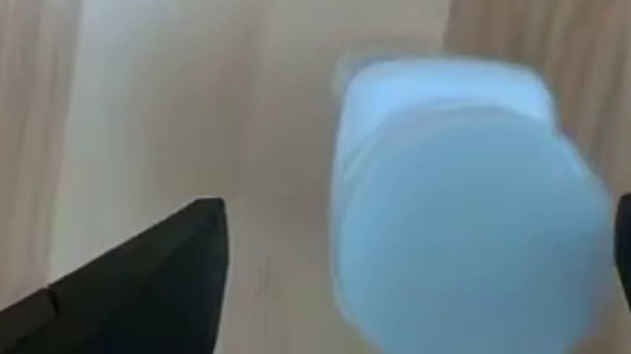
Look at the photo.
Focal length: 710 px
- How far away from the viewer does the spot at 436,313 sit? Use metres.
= 0.102
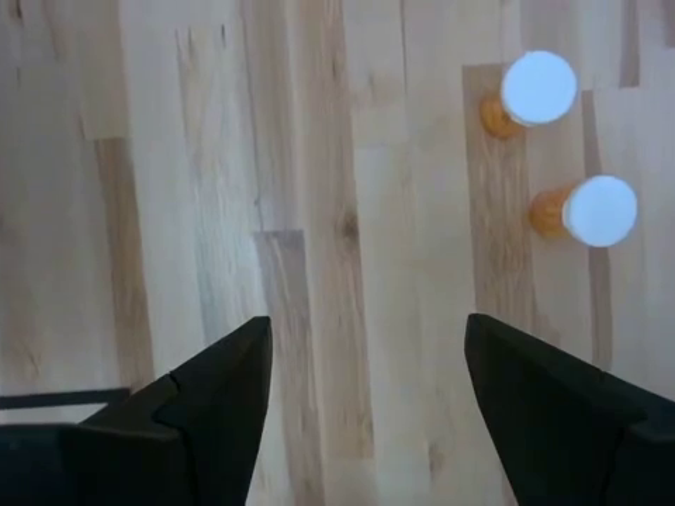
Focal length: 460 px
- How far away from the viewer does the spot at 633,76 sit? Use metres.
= 0.353
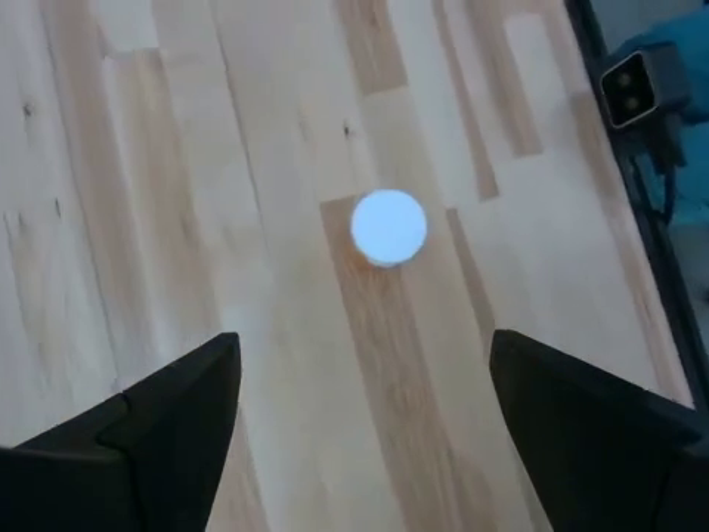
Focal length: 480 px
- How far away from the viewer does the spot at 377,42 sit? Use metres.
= 0.375
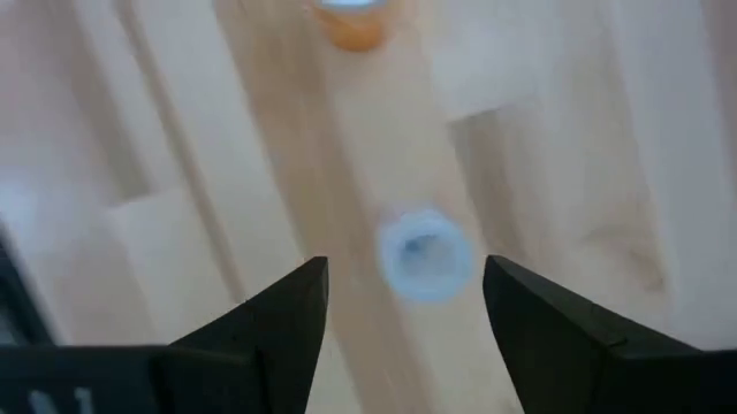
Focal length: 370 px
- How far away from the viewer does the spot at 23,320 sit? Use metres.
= 0.194
